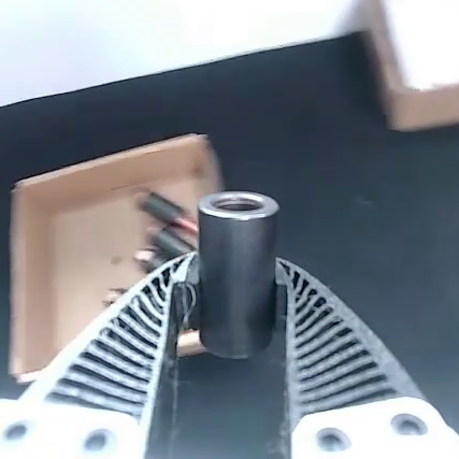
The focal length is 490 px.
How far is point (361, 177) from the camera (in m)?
0.39
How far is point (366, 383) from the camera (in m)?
0.09
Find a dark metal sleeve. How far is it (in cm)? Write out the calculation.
Location: (237, 229)
Edge pixels: (199, 271), (275, 278)
Apparent size = sqrt((275 - 199)**2 + (278 - 271)**2) = 76 px
True size ~ 1.9 cm
Depth = focal length * true size / apparent size = 490 * 1.9 / 76 = 12.2 cm
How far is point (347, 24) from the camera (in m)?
0.46
